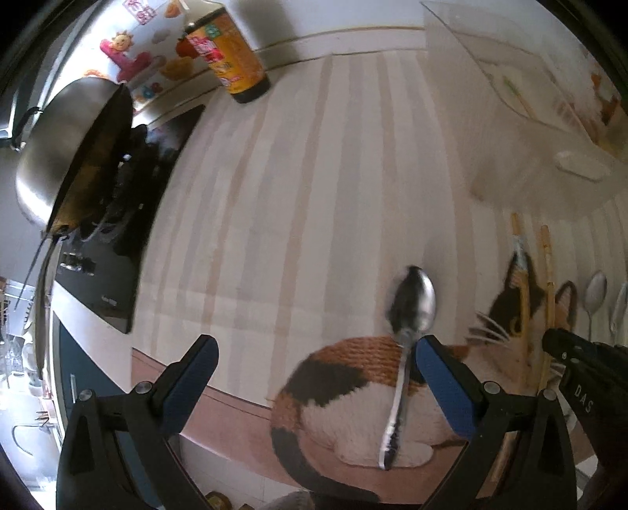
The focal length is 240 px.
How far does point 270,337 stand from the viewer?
190 mm

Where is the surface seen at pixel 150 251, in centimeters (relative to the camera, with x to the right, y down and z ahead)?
(-21.3, -1.7, 27.1)

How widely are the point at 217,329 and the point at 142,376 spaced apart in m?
0.147

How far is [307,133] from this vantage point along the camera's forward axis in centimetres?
24.5

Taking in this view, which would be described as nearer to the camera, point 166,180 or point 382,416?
point 382,416

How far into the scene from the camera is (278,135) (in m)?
0.257

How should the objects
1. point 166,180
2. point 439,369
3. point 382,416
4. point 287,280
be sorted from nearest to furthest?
point 439,369
point 382,416
point 287,280
point 166,180

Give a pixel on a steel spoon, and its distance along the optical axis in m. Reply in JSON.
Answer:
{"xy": [412, 310], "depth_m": 0.155}

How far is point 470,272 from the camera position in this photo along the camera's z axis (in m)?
0.157

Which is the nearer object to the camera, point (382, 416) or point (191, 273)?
point (382, 416)

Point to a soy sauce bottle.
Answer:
(227,59)

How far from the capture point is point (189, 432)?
181mm

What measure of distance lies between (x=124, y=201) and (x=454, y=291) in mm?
456

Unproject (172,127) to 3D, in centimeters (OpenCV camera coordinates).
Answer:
(-26.8, -26.5, 35.7)

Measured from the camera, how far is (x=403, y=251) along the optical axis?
180 mm

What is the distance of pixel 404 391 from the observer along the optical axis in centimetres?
14.0

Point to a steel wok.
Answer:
(66,145)

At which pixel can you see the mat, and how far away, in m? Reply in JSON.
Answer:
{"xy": [353, 385], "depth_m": 0.157}

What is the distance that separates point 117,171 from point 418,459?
1.675 feet

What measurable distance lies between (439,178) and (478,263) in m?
0.083

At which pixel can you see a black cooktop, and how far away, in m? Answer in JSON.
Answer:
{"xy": [117, 243], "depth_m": 0.302}

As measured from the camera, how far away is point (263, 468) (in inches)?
6.01
